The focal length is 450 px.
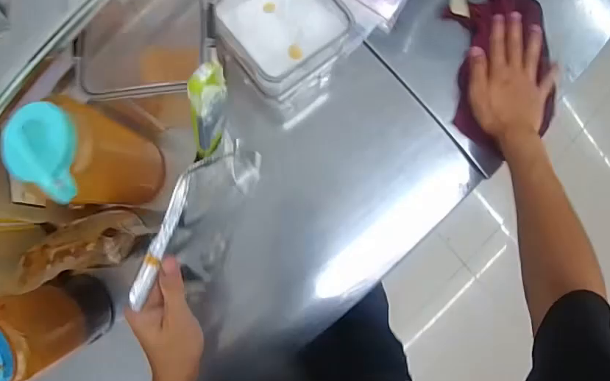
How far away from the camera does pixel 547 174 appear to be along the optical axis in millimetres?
427

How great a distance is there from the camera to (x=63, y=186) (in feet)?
0.934

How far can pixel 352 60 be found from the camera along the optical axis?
20.27 inches

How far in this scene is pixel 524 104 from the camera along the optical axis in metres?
0.480

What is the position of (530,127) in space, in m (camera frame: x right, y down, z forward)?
(0.255, -0.069, 0.463)

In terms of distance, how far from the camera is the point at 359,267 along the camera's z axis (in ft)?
3.430

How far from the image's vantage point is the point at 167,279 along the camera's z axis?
0.379m

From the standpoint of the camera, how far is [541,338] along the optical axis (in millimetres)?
335

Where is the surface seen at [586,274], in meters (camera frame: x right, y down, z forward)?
(0.260, 0.079, 0.355)

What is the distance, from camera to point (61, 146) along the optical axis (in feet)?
0.921

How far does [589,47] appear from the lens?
52.8 centimetres
